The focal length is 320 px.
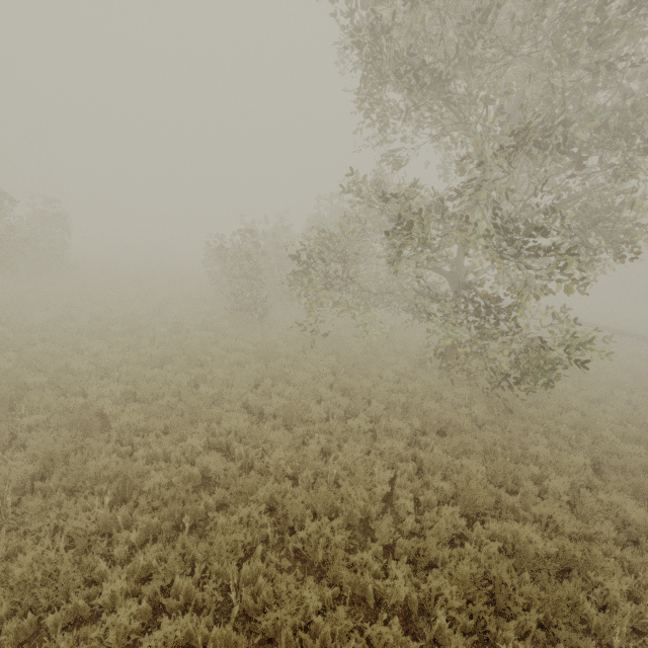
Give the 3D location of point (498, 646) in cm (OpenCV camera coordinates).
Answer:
(226, 418, 420)

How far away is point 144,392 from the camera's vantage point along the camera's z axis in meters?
8.52

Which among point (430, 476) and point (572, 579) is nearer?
point (572, 579)

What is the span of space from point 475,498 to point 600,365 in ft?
50.2

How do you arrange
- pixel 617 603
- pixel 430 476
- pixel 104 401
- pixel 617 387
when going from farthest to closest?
pixel 617 387 → pixel 104 401 → pixel 430 476 → pixel 617 603

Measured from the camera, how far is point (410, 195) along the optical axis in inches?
263

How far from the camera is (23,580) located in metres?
4.09

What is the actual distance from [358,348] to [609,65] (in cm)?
1090

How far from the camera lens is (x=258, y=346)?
1258cm

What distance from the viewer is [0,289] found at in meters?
15.2

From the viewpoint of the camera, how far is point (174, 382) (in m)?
9.59

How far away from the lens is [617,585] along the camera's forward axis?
4.73m

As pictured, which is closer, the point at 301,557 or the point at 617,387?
the point at 301,557

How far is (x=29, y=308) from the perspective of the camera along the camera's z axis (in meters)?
13.3

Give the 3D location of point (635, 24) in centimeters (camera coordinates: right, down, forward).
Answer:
(601, -577, 625)

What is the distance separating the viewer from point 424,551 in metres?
5.34

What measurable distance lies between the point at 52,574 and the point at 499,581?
5.95 m

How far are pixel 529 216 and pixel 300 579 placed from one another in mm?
11138

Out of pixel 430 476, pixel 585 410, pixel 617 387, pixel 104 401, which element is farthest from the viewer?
pixel 617 387

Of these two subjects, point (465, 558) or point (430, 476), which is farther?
point (430, 476)

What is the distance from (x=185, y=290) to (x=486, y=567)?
21630mm
